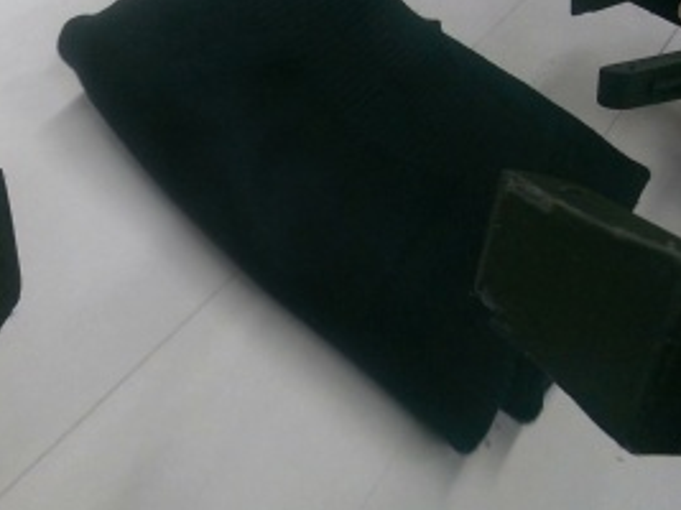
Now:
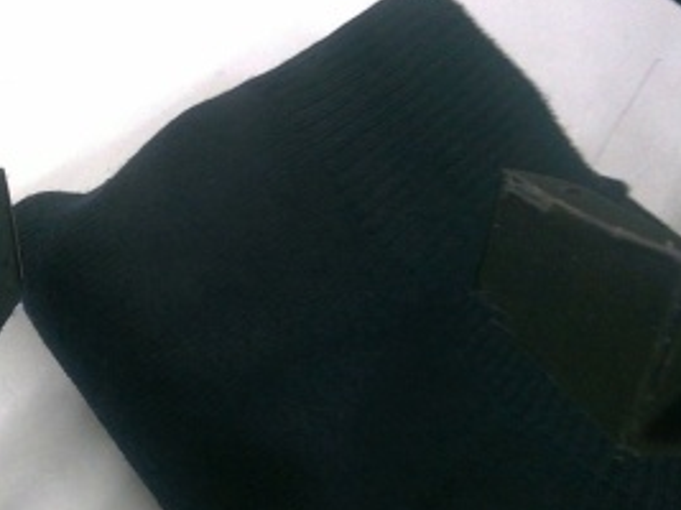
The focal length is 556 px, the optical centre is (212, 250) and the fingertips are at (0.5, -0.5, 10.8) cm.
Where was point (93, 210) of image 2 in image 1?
[108, 27]
